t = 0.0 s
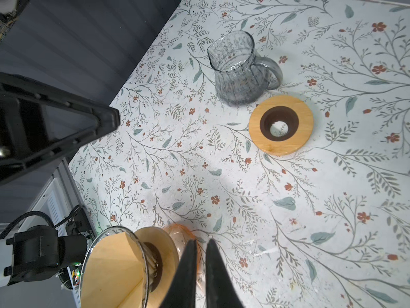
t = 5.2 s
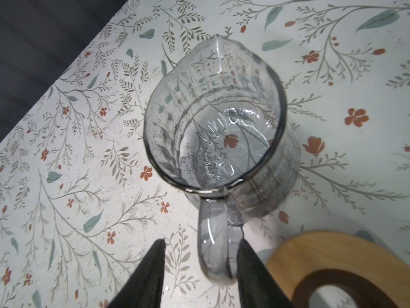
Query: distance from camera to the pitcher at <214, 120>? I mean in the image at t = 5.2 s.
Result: ~19.4 centimeters
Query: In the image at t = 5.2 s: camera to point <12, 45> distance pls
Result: ~28.7 centimeters
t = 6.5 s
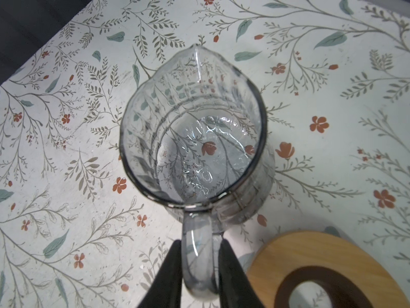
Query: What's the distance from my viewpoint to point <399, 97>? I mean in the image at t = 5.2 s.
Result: ~14.4 centimeters
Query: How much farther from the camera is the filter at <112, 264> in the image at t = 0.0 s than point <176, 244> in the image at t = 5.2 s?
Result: 5.7 centimeters
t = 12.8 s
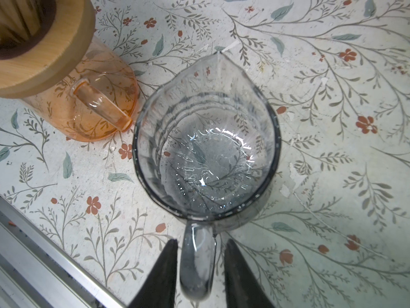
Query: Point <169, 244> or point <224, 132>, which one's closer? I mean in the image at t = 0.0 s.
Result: Point <169, 244>
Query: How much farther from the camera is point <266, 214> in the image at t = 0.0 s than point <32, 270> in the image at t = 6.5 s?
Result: 11.0 centimeters
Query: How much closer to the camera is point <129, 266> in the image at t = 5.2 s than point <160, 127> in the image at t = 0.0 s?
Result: 25.3 centimeters
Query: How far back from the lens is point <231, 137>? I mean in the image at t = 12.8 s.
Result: ~18.4 centimeters
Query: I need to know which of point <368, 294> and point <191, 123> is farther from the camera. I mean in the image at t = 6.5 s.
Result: Point <191, 123>
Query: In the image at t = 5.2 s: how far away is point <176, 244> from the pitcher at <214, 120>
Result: ~12.7 centimeters
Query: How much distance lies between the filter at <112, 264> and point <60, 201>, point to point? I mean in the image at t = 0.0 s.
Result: ~44.7 centimeters
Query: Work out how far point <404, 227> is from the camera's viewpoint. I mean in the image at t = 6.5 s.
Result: ~13.8 centimeters
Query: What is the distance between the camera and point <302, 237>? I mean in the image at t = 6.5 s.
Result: ~12.8 centimeters
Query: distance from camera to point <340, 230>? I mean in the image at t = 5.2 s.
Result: ~13.7 centimeters
